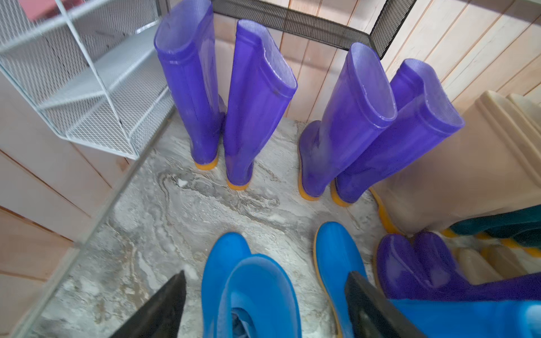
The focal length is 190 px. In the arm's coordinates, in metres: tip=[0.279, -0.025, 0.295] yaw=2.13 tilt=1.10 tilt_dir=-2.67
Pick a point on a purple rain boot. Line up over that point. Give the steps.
Purple rain boot: pixel (359, 114)
Spot straight below the gripper: (238, 307)
Error right in the image ~ 0.128 m
Error up in the image ~ 0.183 m
Image right, in the arm's axes = (cos(yaw), sin(yaw)) = (cos(2.13), sin(2.13)) = (-0.531, 0.848)
Image up, in the arm's axes = (-sin(yaw), cos(yaw)) = (-0.848, -0.531)
Move = error right * image right + error up * image up = 0.128 * (-0.531, 0.848) + 0.183 * (-0.848, -0.531) = (-0.223, 0.011) m
Goal = tip + move = (0.279, -0.025) + (-0.223, 0.011) = (0.056, -0.014) m
Distance to move = sqrt((-0.223)**2 + 0.011**2) = 0.223 m
Lined up before moving (within 0.02 m)? 0.223 >= 0.02, so no
